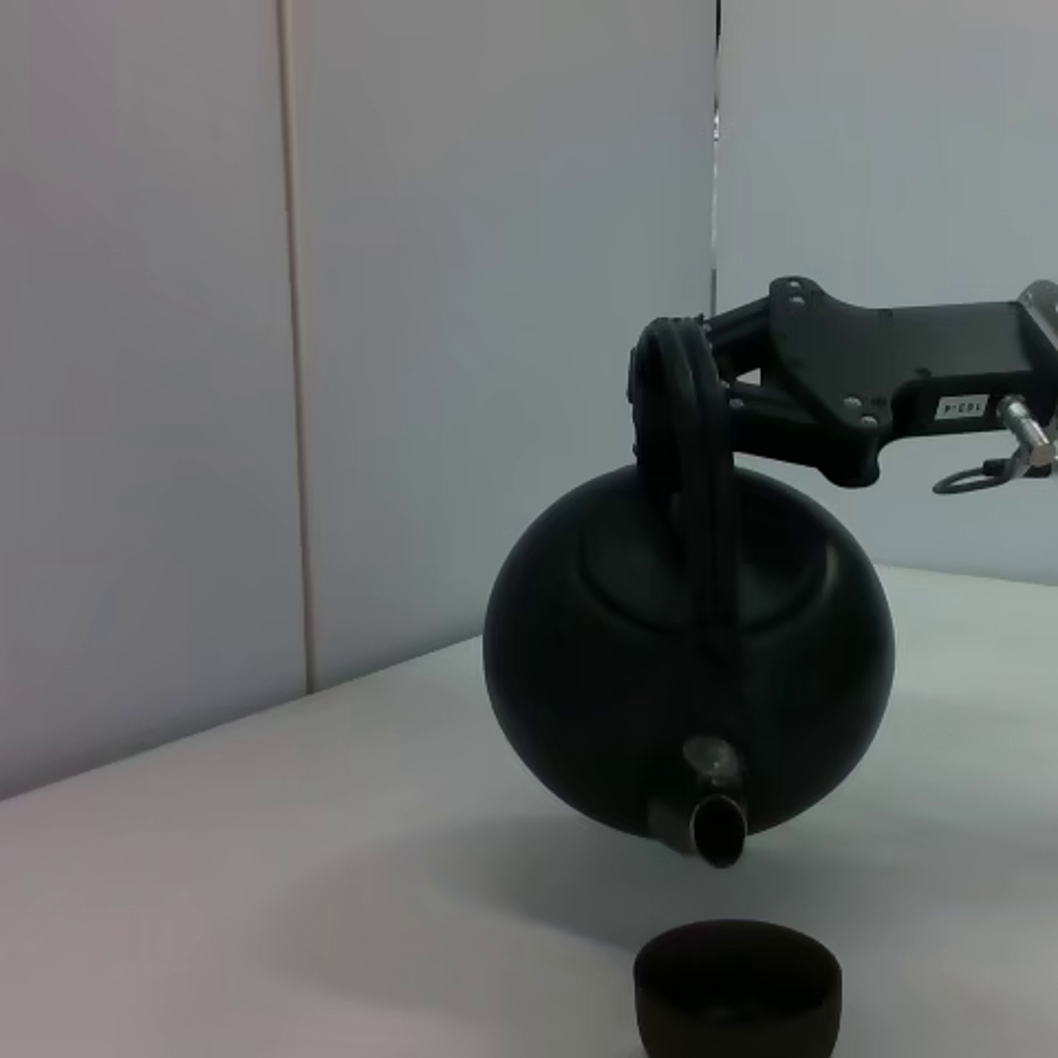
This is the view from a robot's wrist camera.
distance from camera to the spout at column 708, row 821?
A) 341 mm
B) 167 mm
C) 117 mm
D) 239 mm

A)

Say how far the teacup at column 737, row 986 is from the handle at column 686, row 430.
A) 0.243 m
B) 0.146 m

B)

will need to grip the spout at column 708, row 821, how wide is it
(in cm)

1.5 cm.

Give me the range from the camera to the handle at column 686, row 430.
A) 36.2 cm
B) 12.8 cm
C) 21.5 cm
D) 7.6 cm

A)

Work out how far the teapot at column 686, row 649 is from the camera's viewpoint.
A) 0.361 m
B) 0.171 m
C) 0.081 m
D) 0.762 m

A)

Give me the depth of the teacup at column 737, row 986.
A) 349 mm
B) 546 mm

A)

